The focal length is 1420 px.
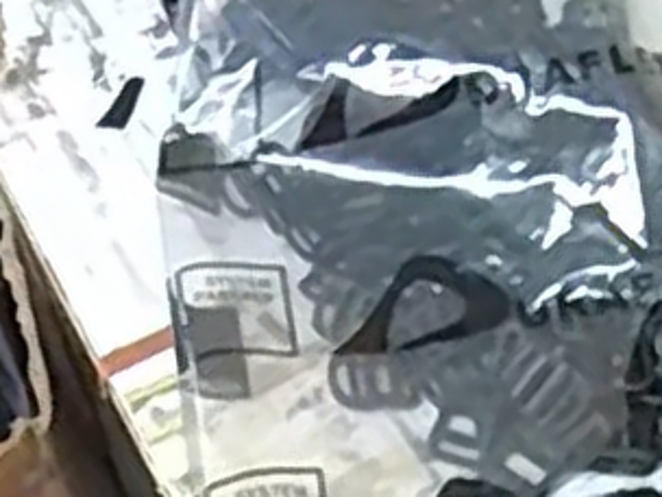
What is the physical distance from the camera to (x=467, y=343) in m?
0.558

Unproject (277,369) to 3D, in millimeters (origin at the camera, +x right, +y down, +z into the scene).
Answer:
(-21, 48, 580)

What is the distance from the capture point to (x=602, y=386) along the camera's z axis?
543 mm

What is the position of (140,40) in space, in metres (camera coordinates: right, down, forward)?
(-0.093, -0.103, 0.708)

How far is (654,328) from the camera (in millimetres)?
555

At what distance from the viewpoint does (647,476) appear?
53.6 centimetres

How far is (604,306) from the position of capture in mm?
550

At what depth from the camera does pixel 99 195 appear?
2.127 feet

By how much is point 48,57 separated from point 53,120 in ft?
0.140

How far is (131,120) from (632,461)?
0.938 ft

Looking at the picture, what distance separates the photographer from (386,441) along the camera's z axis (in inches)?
22.11

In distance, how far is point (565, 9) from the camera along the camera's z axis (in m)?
0.664

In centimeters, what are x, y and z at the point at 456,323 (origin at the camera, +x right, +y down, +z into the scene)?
(4.9, 2.9, 55.2)

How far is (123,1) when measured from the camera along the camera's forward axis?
2.368ft
